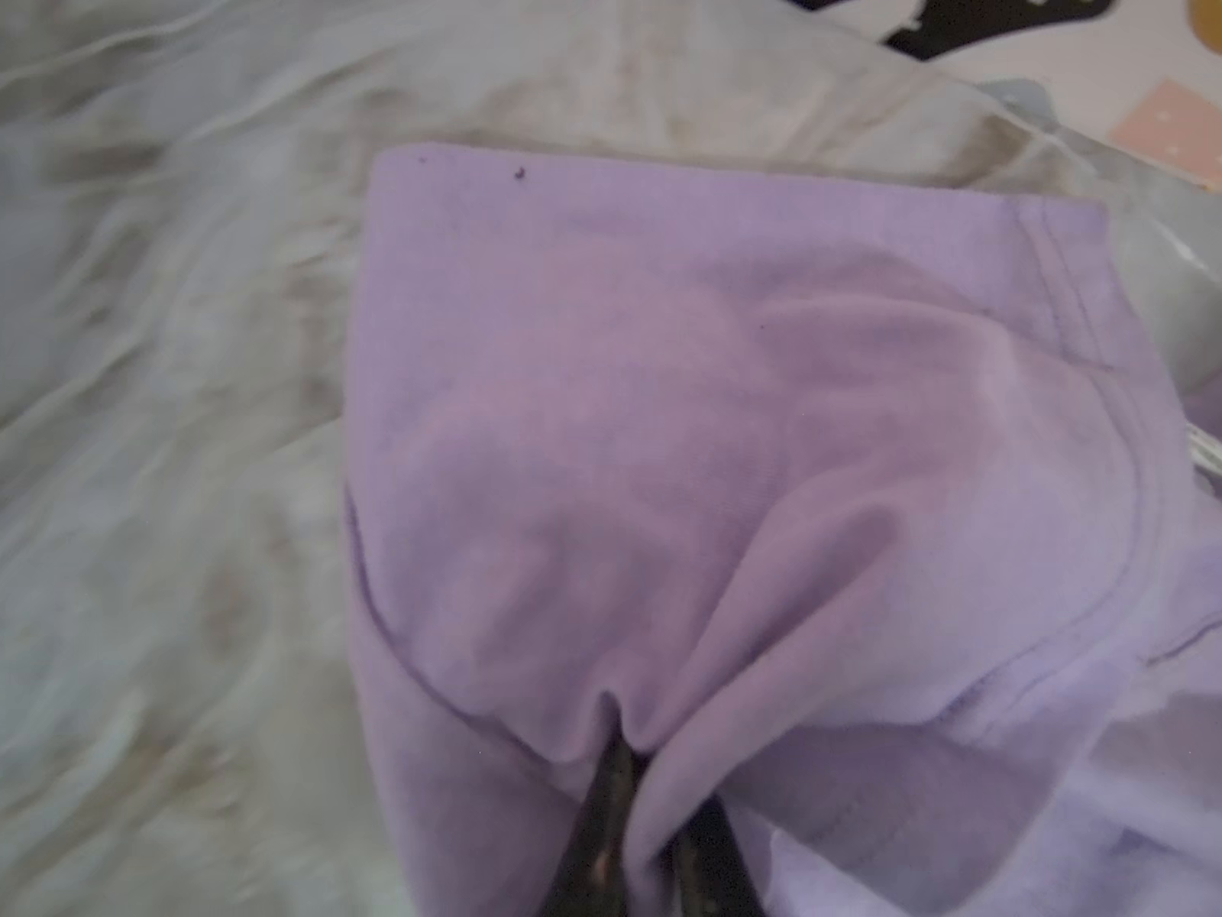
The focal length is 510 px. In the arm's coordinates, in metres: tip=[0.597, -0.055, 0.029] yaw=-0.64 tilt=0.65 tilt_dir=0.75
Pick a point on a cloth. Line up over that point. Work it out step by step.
Cloth: pixel (774, 494)
Spot straight below the gripper: (642, 758)
Error right in the picture ≈ 0.027 m
Error up in the picture ≈ 0.050 m
Picture right, in the arm's axes = (cos(yaw), sin(yaw)) = (cos(-0.64), sin(-0.64)) = (0.802, -0.597)
Picture up, in the arm's axes = (-sin(yaw), cos(yaw)) = (0.597, 0.802)
Move = error right × picture right + error up × picture up = 0.027 × (0.802, -0.597) + 0.050 × (0.597, 0.802) = (0.052, 0.024) m
Goal = tip + move = (0.597, -0.055) + (0.052, 0.024) = (0.649, -0.031) m
Length of the move = √(0.052² + 0.024²) = 0.057 m
Lined up before the move (within 0.02 m)? 0.057 ≥ 0.02, so no
